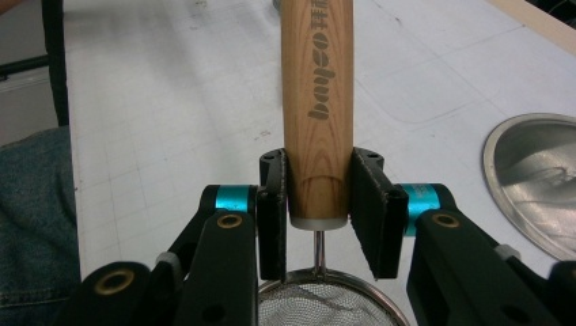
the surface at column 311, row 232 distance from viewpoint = 0.22 metres
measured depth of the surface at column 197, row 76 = 0.31 metres
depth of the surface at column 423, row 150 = 0.25 metres
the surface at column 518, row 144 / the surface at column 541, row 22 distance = 0.22 metres
